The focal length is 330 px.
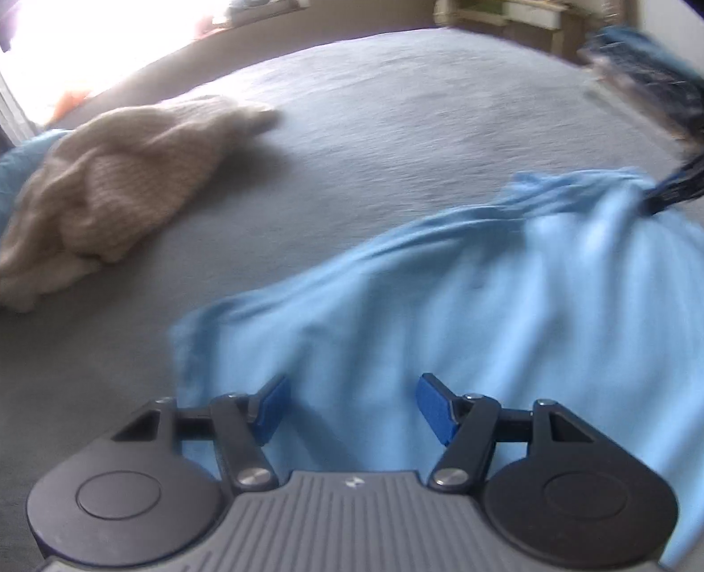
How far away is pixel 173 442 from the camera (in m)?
0.07

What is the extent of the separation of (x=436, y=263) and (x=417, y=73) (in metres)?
0.47

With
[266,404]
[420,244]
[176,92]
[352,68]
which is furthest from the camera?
[176,92]

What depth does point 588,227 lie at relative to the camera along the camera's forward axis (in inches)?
8.49

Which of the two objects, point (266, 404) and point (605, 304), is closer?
point (266, 404)

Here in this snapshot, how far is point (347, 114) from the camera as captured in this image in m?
0.40

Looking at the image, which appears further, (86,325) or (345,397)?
(86,325)

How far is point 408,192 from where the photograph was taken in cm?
27.1

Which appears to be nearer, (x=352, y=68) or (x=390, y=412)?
(x=390, y=412)

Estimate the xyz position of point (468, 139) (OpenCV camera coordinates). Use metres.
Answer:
(0.126, -0.160, 0.321)

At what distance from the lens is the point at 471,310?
0.617ft

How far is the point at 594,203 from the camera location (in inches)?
9.11

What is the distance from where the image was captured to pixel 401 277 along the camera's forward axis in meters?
0.20

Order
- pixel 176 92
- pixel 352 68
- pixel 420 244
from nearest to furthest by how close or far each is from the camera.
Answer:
pixel 420 244, pixel 352 68, pixel 176 92

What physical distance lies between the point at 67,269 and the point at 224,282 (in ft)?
0.77

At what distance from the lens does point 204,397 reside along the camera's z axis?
0.571 feet

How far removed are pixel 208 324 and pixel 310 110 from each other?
0.36 metres

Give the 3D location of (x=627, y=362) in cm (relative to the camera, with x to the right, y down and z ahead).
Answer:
(17.0, 4.5, 14.8)

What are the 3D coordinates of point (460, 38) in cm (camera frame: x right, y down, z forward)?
(32.3, -75.2, 75.9)

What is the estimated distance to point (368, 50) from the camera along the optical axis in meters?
0.68

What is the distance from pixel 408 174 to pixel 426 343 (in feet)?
0.56

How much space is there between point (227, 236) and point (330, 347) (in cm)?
15.0

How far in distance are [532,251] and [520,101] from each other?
13.28 inches
